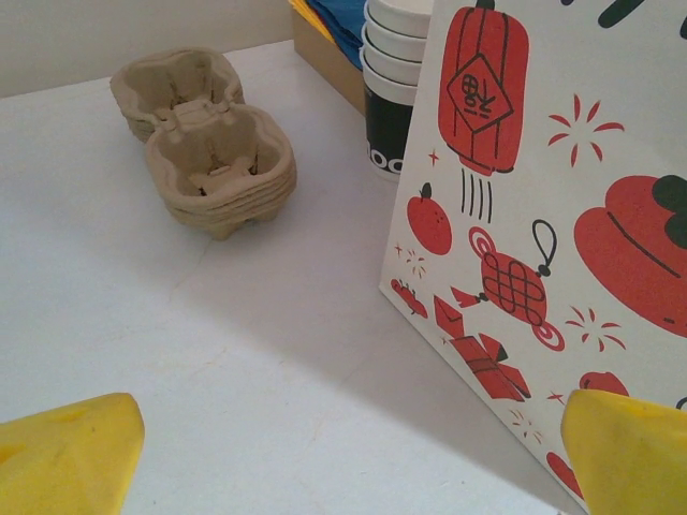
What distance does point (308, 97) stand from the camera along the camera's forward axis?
0.483 m

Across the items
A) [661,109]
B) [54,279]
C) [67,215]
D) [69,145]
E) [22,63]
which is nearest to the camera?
[661,109]

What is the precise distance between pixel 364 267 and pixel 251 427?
0.147 meters

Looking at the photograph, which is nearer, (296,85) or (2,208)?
(2,208)

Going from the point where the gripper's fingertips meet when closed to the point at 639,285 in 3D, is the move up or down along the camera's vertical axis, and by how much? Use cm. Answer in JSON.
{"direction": "up", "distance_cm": 2.5}

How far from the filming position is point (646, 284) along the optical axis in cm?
13.6

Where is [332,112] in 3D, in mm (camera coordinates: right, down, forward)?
(-13, -160, 466)

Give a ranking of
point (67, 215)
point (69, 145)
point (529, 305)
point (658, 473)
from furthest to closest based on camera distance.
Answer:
point (69, 145)
point (67, 215)
point (529, 305)
point (658, 473)

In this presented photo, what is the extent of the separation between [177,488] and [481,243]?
225mm

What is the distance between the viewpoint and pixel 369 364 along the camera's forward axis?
0.976 ft

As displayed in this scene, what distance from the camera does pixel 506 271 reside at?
19.1 centimetres

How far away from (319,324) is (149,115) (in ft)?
0.737

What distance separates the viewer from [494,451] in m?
0.265

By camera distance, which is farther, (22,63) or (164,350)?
(22,63)

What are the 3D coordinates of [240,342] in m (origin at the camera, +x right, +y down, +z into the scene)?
(-0.075, 0.062, 0.306)

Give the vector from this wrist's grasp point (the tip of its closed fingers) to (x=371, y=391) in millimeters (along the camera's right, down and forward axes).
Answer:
(17, 56, 193)

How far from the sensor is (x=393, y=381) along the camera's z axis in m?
0.291

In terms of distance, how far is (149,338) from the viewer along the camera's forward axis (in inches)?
12.06

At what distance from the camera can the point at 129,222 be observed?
0.370m

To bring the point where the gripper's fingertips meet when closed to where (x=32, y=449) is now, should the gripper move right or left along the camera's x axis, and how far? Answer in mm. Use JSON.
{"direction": "left", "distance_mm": 52}

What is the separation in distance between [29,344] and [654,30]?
38.3 centimetres

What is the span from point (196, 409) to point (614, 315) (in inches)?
9.66

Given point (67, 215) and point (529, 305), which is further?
point (67, 215)

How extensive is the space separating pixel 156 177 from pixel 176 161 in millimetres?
39

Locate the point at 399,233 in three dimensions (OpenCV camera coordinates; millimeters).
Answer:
(35, -15, 265)

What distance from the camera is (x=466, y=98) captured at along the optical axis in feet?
0.536

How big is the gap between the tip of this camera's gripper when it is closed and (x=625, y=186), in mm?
105
